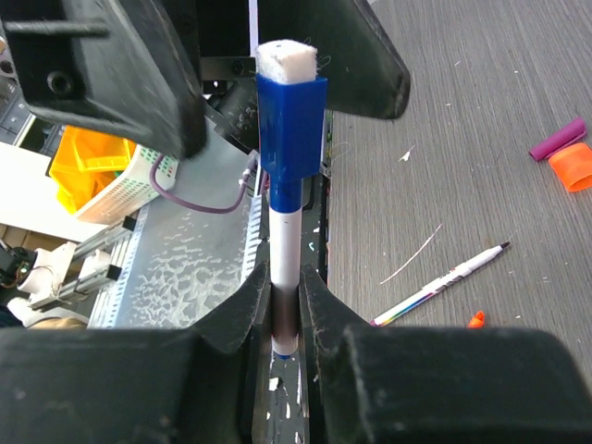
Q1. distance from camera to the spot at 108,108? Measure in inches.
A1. 3.9 inches

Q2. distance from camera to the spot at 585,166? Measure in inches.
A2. 10.3 inches

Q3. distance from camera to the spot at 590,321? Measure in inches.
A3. 9.3 inches

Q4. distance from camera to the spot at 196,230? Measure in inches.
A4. 24.1 inches

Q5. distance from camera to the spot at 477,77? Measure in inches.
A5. 14.8 inches

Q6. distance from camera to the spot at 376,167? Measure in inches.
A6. 16.3 inches

